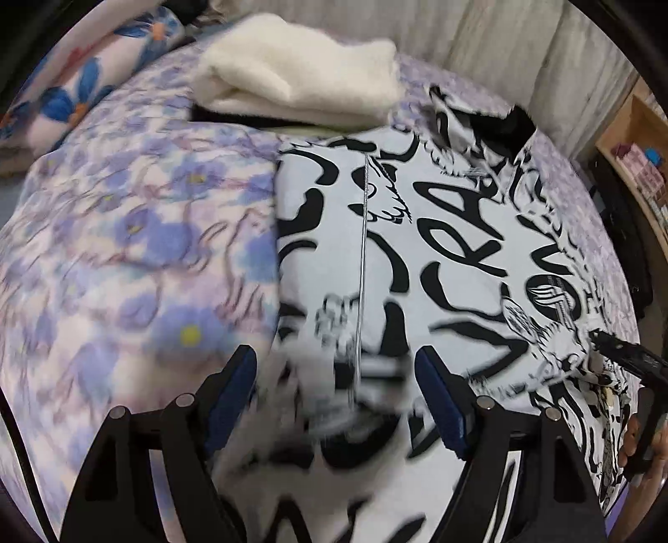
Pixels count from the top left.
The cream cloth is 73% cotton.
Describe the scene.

A white garment with bold black lettering and drawings lies on a bed with a purple floral sheet. A folded cream cloth sits behind it, and a floral fabric bundle is at the upper left. Black gripper jaws reach in from below, and a hand holding a black device is at the right.

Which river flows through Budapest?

The Danube

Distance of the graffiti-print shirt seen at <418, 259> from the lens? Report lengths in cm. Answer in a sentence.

It's about 19.9 cm away.

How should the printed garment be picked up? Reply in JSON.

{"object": "printed garment", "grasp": "pinch a fold of fabric near an edge", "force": "gentle", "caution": "avoid snagging the zipper or pulling up the sheet"}

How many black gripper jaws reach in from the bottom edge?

Two black gripper jaws reach in from the bottom edge.

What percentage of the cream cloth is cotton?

The cream cloth is 73% cotton.

